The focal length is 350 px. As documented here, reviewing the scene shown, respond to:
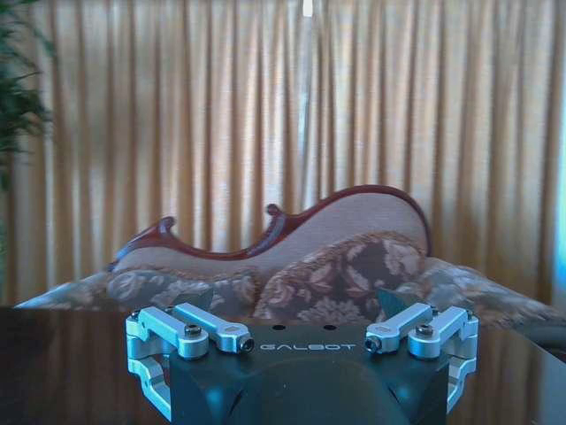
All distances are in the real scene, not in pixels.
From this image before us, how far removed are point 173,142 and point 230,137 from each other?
1.294 feet

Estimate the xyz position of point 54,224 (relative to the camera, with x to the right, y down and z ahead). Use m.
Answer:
(-1.586, 0.070, 2.421)

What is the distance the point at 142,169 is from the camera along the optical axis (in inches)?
94.08

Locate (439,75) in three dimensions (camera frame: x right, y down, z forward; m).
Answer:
(1.049, -0.911, 2.253)

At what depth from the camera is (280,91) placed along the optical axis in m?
2.28

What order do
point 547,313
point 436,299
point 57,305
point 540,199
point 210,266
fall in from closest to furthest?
1. point 547,313
2. point 436,299
3. point 57,305
4. point 210,266
5. point 540,199

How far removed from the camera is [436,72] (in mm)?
2252

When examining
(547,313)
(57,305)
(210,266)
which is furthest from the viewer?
(210,266)

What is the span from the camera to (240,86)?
90.83 inches

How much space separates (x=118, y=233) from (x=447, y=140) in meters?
2.33

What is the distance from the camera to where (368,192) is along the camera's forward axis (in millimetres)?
1772

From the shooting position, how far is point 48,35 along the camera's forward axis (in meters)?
2.34

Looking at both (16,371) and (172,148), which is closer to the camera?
(16,371)

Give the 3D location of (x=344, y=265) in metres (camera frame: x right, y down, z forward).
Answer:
(0.285, 0.221, 1.513)

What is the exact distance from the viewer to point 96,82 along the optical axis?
92.84 inches

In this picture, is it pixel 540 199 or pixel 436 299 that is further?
pixel 540 199

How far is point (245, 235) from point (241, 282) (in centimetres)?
79.1

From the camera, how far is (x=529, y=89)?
7.306ft

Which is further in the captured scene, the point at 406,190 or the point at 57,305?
the point at 406,190

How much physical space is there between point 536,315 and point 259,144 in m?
1.79

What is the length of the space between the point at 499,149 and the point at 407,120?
0.63 meters

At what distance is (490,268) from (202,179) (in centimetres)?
201.4

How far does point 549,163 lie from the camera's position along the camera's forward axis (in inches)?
86.26
